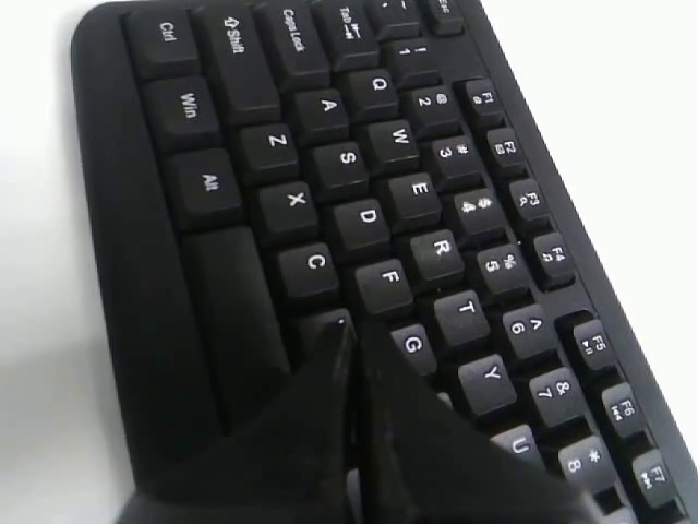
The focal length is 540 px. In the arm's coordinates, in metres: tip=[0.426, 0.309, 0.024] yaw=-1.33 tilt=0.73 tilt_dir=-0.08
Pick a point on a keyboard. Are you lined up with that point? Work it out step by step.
Keyboard: at (303, 166)
Where the gripper would land if lowered straight down: (334, 394)
Gap right in the image ≈ -0.009 m
Gap up in the image ≈ 0.064 m
Image right, in the arm's axes = (cos(yaw), sin(yaw)) = (cos(-1.33), sin(-1.33)) = (0.238, -0.971)
Image up, in the arm's axes = (-sin(yaw), cos(yaw)) = (0.971, 0.238)
Move = gap right · image right + gap up · image up = -0.009 · (0.238, -0.971) + 0.064 · (0.971, 0.238) = (0.060, 0.024) m
Goal = tip + move = (0.426, 0.309) + (0.060, 0.024) = (0.486, 0.333) m
Distance to move = √(0.060² + 0.024²) = 0.065 m
Lined up (within 0.02 m)? 0.065 ≥ 0.02, so no
